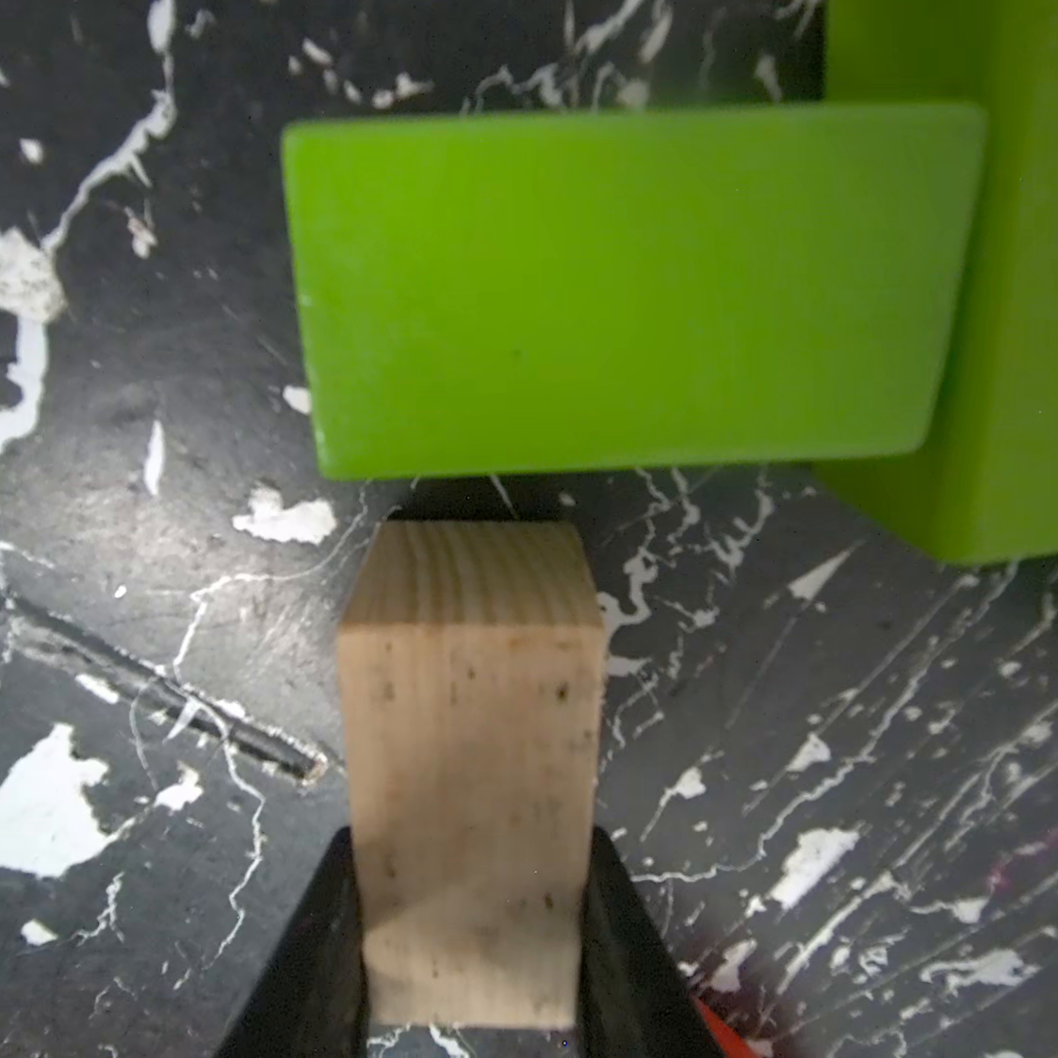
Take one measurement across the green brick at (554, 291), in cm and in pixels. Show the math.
True size ≈ 6.2 cm
Endpoints: (295, 302), (960, 276)
Apparent size = sqrt((960 - 295)^2 + (302 - 276)^2) = 666 px
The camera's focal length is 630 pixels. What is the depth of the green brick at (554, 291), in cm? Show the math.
Depth = focal length * true size / apparent size = 630 * 6.2 / 666 = 5.9 cm
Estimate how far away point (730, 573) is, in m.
0.101
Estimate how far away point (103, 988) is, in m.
0.125
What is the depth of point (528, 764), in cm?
7.3
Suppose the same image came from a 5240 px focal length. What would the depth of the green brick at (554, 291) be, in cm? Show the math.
Depth = focal length * true size / apparent size = 5240 * 6.2 / 666 = 48.8 cm
